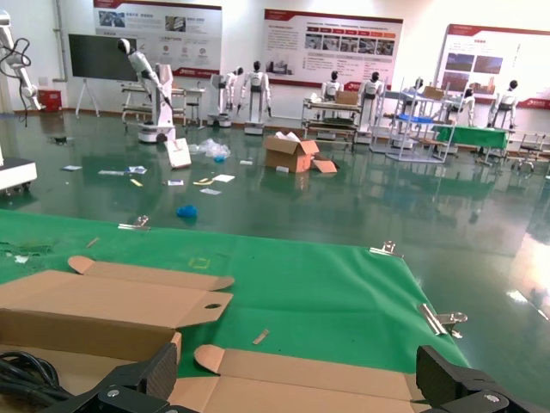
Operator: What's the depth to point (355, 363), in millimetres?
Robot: 452
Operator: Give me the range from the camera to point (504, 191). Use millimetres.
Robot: 4468
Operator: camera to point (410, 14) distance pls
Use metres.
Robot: 5.914
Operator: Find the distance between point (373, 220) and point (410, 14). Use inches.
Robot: 187.2
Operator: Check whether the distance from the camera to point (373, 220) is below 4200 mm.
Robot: Yes.
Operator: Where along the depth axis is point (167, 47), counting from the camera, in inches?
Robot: 246.5
